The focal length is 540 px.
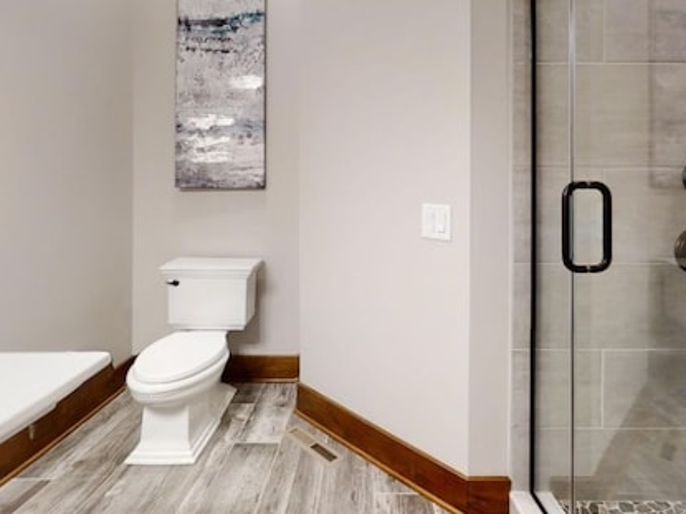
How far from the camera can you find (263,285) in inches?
129

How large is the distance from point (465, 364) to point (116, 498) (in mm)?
1338

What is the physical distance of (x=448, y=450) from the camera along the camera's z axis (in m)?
1.89

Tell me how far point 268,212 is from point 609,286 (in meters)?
2.10

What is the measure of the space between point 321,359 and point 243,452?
534mm

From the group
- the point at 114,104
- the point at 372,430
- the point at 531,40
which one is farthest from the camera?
the point at 114,104

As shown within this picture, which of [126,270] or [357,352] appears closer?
[357,352]

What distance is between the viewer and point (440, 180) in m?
1.90

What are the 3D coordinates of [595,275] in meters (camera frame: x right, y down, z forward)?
(0.78, 0.06, 1.64)

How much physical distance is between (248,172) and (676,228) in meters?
2.32

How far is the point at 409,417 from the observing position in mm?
2073

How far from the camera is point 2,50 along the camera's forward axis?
166cm

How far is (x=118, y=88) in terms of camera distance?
2.97 meters

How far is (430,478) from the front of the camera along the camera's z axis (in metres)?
1.95

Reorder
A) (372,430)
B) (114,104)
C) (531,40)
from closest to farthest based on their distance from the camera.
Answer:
(531,40), (372,430), (114,104)

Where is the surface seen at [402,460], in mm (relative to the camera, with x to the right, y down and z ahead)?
(231, 779, 2076)

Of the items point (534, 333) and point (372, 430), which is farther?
point (372, 430)

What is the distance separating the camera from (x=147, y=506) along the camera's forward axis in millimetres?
1931

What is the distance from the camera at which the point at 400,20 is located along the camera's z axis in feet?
6.81

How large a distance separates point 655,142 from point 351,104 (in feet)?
4.07

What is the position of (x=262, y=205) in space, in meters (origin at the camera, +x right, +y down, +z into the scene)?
(-0.48, -0.31, 3.27)

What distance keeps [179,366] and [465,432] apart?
121 cm

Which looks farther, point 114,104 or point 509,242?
point 114,104
